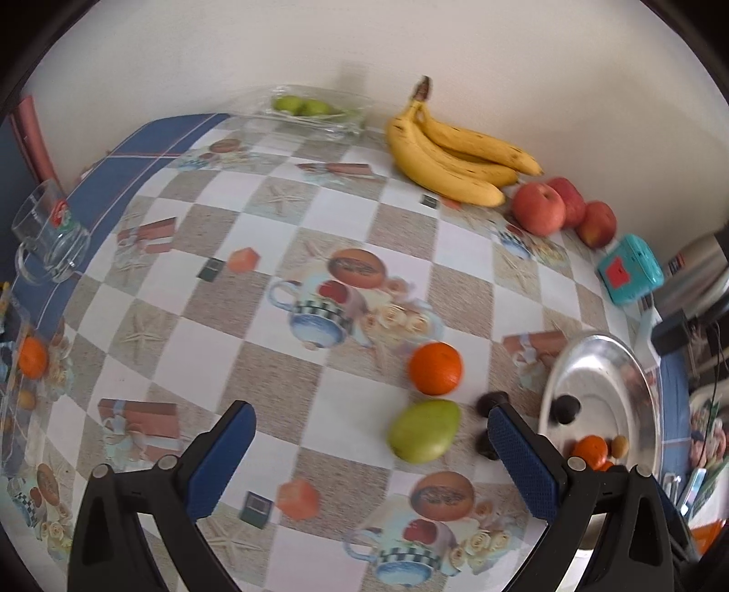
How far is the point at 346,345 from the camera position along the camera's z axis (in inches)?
8.43

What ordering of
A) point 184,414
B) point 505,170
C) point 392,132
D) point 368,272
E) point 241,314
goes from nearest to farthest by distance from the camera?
point 184,414 < point 241,314 < point 368,272 < point 392,132 < point 505,170

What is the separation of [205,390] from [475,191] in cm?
34.0

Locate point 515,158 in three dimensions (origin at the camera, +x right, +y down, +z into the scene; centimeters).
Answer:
(19.6, -21.8, 29.2)

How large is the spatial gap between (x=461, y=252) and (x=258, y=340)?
21.0 centimetres

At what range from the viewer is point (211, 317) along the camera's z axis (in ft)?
0.674

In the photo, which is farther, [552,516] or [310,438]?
[310,438]

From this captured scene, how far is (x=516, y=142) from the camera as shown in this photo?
1.078 feet

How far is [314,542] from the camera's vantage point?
0.145 m

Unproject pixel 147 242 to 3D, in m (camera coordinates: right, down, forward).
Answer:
(-0.240, -0.085, 0.224)

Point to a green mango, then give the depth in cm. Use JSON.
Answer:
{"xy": [425, 431], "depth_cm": 16.2}

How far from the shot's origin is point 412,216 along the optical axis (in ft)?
0.923

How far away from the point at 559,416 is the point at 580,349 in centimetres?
7.1

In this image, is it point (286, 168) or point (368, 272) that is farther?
point (286, 168)

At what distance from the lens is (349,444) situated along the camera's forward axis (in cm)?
18.2

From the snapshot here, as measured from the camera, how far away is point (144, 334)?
0.614 ft

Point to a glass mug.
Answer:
[48,239]

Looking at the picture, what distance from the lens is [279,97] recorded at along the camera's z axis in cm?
32.5

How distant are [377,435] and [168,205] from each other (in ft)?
1.075
